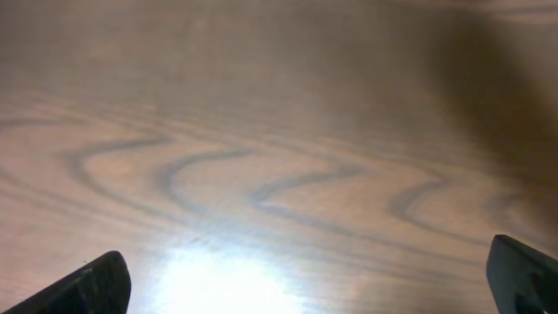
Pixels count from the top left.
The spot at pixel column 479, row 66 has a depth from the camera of 0.346 m.
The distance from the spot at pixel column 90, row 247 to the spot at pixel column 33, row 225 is 0.065 m.
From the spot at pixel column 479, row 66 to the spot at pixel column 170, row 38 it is 0.325 m.
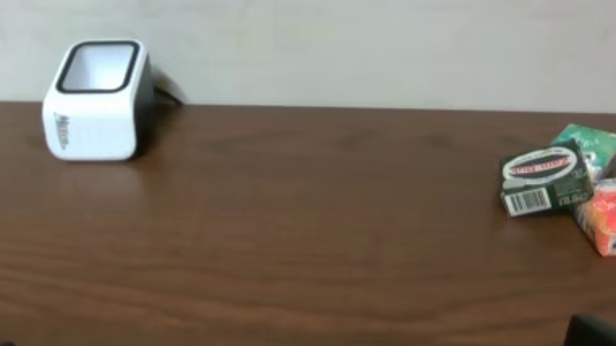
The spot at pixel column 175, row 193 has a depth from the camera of 0.456 m.
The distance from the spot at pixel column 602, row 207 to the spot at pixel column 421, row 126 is 0.214 m.
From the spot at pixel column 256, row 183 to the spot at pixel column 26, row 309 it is 0.212 m.
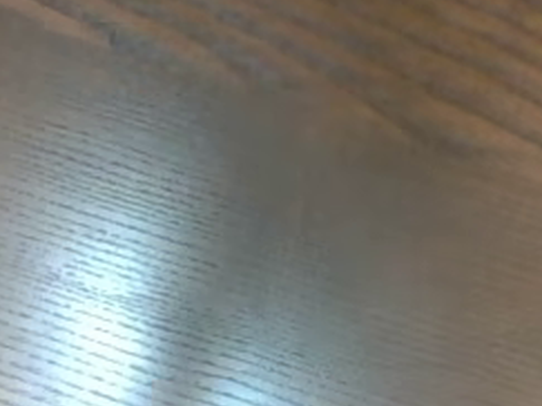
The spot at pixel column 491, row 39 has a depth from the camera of 0.300 m.
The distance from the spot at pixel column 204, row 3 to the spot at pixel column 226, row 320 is 0.138 m.
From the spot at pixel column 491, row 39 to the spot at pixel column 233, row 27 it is 0.106 m.
